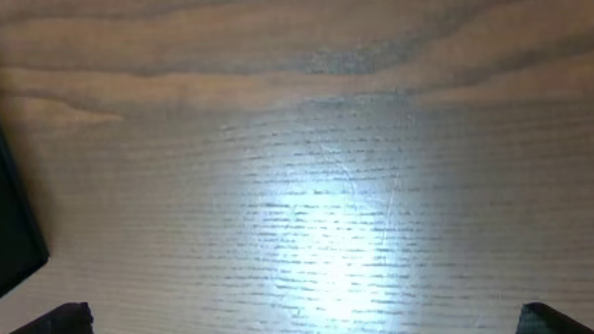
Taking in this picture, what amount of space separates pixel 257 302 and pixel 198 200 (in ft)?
0.207

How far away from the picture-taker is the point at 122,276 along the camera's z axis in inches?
10.56

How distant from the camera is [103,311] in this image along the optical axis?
11.16 inches

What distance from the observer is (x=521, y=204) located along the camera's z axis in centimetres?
18.9

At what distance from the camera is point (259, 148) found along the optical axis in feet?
0.703

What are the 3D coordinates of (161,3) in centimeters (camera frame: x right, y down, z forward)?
(-5.9, -7.1, 20.3)

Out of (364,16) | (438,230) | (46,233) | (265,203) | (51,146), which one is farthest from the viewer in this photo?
(46,233)

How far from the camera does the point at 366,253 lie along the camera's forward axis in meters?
0.217

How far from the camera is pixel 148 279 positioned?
10.36 inches

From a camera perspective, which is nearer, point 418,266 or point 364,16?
point 364,16

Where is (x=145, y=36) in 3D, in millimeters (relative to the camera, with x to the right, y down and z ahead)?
(-68, -58, 211)

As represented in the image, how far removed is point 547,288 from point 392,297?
67mm

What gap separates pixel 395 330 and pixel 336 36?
14.1cm

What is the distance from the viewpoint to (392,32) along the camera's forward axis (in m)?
0.180

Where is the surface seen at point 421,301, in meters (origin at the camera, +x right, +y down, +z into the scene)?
(0.058, 0.063, 0.218)

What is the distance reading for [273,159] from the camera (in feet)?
0.702

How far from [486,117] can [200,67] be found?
0.400ft

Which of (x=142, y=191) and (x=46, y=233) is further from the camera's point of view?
(x=46, y=233)

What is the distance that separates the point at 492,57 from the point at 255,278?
152 millimetres

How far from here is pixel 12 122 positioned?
25.2cm

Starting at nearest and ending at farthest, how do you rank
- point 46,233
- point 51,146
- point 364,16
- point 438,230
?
point 364,16, point 438,230, point 51,146, point 46,233

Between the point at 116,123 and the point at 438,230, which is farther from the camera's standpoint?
the point at 116,123

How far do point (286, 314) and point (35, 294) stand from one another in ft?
0.555
